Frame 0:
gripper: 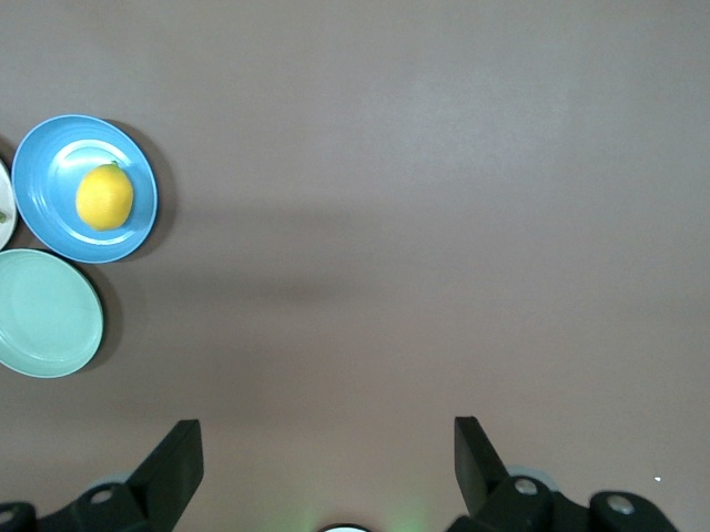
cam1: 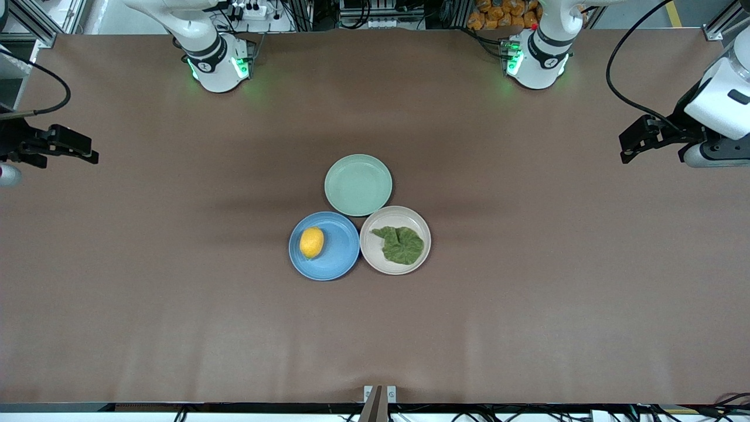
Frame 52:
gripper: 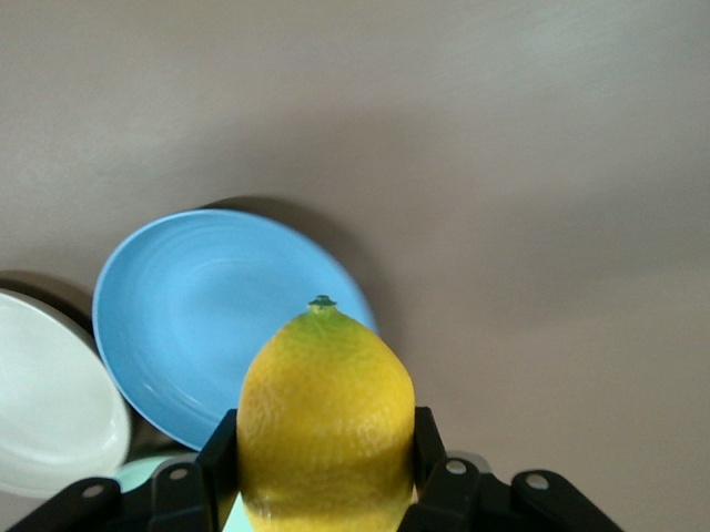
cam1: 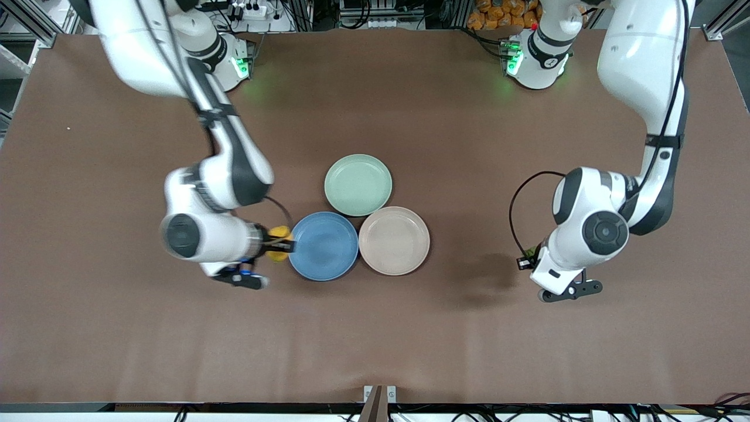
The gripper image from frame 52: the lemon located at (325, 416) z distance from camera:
12.5 centimetres.
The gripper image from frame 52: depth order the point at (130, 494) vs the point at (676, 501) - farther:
The point at (676, 501).
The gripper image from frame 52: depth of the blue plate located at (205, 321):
32.4 centimetres.
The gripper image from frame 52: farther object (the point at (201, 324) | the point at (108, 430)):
The point at (108, 430).
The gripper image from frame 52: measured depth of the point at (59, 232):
31.8 centimetres.
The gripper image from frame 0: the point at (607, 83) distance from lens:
53.6 centimetres.
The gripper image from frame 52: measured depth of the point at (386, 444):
12.8 centimetres.
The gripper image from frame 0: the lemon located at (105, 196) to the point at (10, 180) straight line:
18.6 centimetres.
